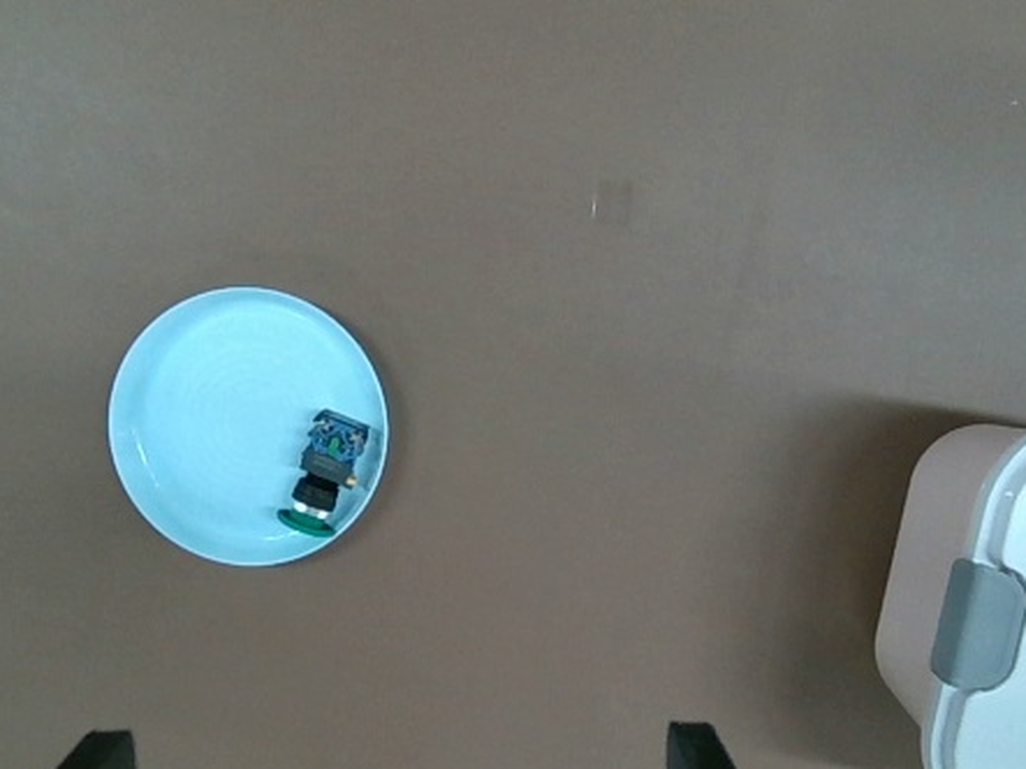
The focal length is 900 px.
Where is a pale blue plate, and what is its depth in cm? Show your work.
Location: (204, 404)
Opposite edges: (148, 326), (349, 528)
Size in pixels = sqrt((349 - 148)**2 + (528 - 326)**2) = 285 px
Physical size ~ 18.7 cm
Depth = focal length * physical size / size in pixels = 900 * 18.7 / 285 = 59.1 cm
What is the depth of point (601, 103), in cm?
57.7
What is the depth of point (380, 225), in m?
0.590
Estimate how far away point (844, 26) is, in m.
0.567
